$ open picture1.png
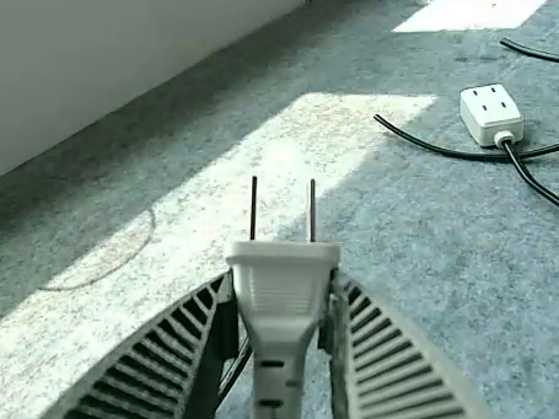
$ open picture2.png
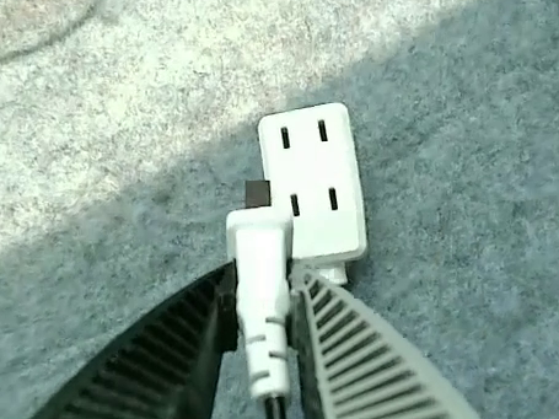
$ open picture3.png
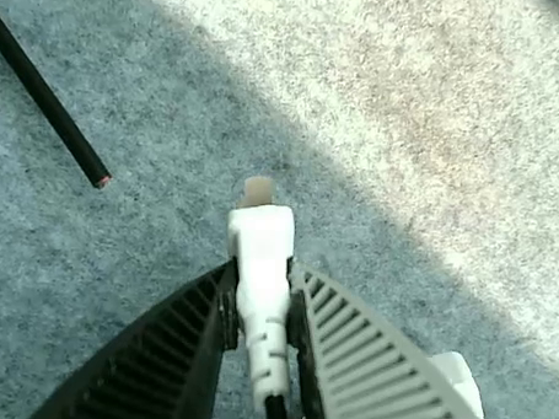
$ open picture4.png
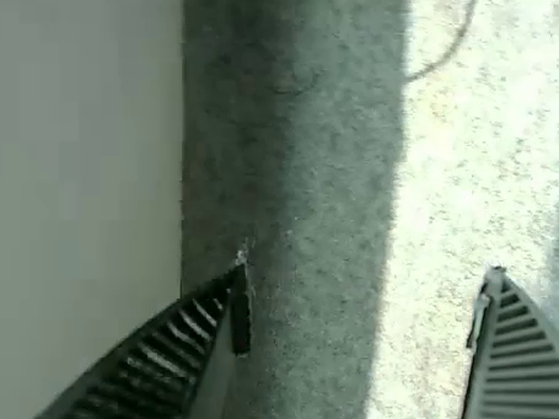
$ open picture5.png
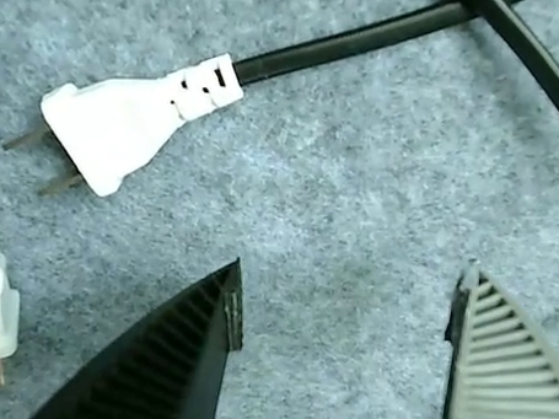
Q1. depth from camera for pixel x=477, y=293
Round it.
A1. About 11 cm from the camera.

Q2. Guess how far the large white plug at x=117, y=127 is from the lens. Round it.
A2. 11 cm from the camera.

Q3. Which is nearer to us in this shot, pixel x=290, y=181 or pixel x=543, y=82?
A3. Going with pixel x=543, y=82.

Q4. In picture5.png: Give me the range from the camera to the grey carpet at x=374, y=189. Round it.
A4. It's 13 cm away.

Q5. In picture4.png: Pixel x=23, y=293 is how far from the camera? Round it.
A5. Estimated at 32 cm.

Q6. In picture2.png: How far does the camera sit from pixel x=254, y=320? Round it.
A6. 12 cm.

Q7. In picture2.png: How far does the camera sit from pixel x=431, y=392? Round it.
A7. Somewhere near 9 cm.

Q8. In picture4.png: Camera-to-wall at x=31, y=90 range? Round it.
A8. The camera is 30 cm from the wall at x=31, y=90.

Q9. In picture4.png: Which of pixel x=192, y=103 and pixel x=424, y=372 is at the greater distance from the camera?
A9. Pixel x=192, y=103 is more distant.

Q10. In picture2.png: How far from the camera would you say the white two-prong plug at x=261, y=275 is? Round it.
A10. It's 12 cm away.

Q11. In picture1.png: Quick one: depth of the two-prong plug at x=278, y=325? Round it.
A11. It's roughly 12 cm from the lens.

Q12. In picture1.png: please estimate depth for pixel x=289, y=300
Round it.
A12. Looks like 12 cm.

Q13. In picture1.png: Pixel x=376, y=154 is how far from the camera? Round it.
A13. I'd say 38 cm.

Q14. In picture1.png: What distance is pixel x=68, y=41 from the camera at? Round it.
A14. Looks like 48 cm.

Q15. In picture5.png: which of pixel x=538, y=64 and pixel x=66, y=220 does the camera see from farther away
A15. pixel x=66, y=220

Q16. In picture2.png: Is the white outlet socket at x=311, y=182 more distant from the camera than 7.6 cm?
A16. Yes.

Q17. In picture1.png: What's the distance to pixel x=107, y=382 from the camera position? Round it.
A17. Pixel x=107, y=382 sits about 9 cm away.

